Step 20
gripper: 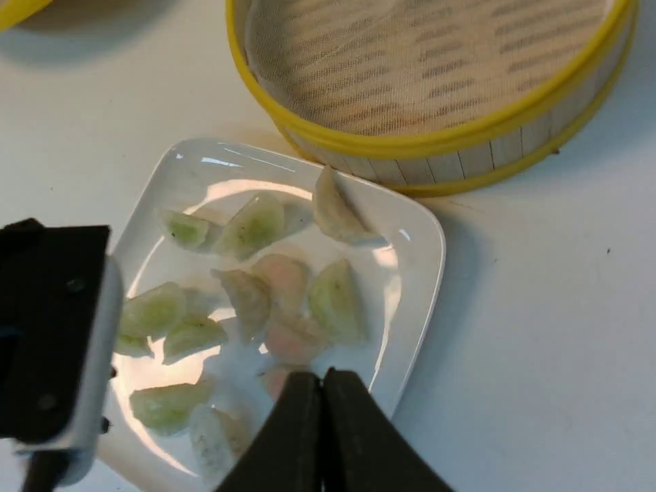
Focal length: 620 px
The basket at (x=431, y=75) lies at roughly 0.41 m from the camera.
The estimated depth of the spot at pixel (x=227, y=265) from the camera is 0.43 m.
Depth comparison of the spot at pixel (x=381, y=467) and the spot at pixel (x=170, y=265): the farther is the spot at pixel (x=170, y=265).
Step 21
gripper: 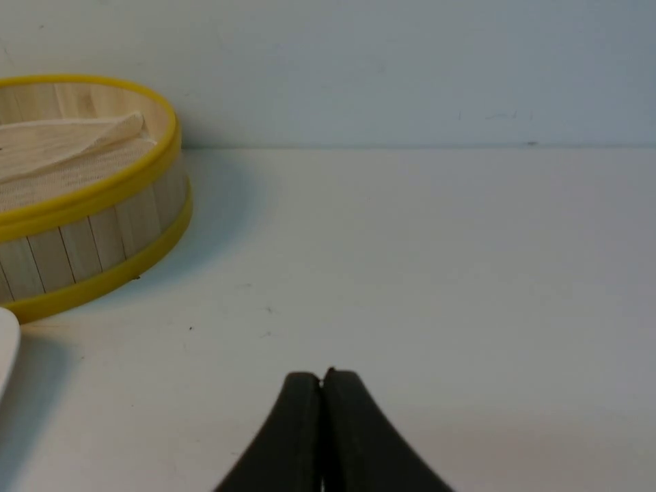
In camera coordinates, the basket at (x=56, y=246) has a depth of 0.36 m.
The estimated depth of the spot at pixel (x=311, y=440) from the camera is 0.09 m.
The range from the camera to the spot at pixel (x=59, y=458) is 0.29 m.
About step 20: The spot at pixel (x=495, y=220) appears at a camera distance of 0.40 m.
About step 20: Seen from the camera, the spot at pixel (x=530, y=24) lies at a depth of 0.40 m.
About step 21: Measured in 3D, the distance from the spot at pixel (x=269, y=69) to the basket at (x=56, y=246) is 0.26 m.
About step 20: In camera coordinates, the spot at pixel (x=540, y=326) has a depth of 0.37 m.
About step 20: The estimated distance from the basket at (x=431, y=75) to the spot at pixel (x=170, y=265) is 0.22 m.
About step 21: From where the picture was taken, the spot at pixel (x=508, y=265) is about 0.42 m away.
